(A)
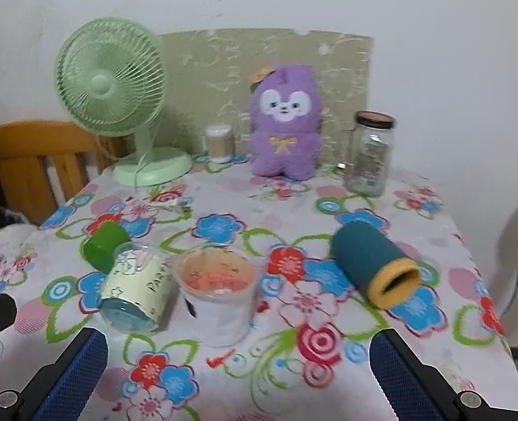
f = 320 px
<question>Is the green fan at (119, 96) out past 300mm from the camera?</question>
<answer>Yes</answer>
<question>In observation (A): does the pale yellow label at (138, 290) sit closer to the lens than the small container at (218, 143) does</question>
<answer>Yes</answer>
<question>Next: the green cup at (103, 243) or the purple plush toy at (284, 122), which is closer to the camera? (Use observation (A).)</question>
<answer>The green cup</answer>
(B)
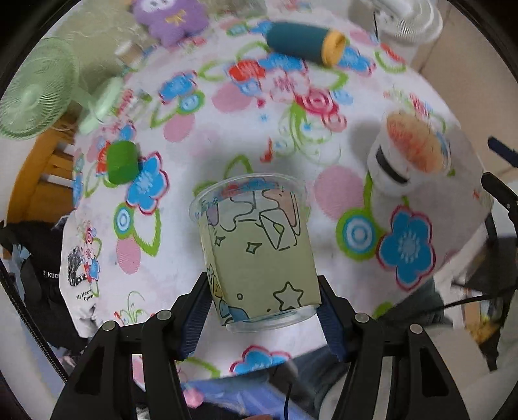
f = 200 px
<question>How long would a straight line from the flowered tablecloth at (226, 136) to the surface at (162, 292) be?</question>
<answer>218mm</answer>
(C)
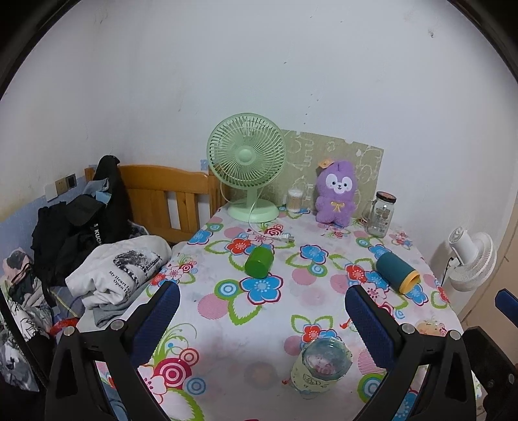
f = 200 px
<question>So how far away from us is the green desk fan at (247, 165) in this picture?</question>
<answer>508mm</answer>
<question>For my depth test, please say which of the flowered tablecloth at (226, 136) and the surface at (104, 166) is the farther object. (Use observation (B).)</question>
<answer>The surface at (104, 166)</answer>
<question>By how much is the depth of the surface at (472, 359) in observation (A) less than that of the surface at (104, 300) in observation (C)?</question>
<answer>139mm</answer>
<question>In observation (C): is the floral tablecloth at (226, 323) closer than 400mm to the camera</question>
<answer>Yes</answer>
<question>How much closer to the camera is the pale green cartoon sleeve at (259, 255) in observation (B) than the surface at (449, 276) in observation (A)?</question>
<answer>282mm</answer>
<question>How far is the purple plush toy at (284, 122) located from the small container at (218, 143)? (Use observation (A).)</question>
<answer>164mm</answer>
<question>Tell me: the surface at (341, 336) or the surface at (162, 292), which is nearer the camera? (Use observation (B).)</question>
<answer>The surface at (341, 336)</answer>
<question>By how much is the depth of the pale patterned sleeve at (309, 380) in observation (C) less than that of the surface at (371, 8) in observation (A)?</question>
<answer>333mm</answer>
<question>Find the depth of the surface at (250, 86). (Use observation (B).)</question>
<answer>230mm</answer>
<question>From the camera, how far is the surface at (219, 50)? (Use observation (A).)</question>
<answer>602mm</answer>
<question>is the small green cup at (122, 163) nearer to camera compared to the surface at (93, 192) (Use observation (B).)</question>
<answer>Yes</answer>
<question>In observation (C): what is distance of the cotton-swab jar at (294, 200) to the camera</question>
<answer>704mm</answer>
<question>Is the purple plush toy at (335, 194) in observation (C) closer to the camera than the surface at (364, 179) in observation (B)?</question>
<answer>No</answer>
